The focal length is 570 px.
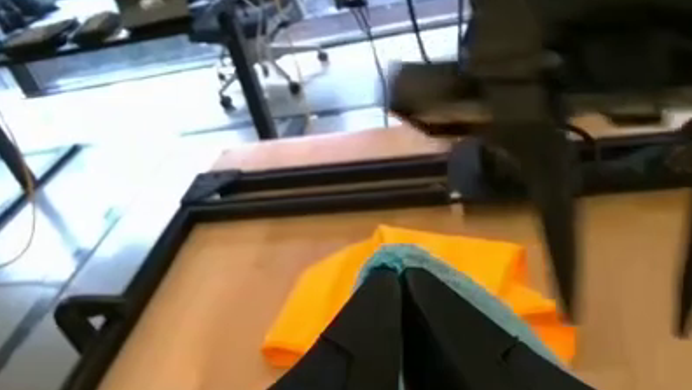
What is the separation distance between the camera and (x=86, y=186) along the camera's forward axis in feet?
9.209

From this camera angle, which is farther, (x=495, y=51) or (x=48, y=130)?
(x=48, y=130)

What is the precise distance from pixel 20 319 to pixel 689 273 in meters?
2.331

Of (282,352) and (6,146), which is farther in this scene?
(6,146)

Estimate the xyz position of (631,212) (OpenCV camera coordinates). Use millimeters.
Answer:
(266, 16, 522)

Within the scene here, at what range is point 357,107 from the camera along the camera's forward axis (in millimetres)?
2807

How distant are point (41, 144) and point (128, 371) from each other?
3.326 m

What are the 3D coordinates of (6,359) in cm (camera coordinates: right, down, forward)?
(-114.9, 55.6, 190.2)

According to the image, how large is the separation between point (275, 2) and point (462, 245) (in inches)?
100.46

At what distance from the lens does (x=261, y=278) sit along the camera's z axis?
1.859ft

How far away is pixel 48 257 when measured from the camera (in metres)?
2.365

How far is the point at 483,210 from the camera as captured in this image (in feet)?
1.871

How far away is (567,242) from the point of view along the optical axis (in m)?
0.197

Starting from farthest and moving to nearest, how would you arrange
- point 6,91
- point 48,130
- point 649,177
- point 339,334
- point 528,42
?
point 6,91
point 48,130
point 649,177
point 528,42
point 339,334

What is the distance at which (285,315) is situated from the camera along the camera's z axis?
0.487 metres

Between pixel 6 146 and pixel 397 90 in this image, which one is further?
pixel 6 146

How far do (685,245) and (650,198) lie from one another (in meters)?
0.399

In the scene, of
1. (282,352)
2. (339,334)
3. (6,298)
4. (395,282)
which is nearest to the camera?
(339,334)

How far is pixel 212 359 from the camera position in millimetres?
495

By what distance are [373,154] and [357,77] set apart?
2.452 meters

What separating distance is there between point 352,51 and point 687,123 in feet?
9.850

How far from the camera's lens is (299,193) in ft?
2.177

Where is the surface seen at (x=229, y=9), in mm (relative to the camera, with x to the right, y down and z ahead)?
(-424, -675, 2069)
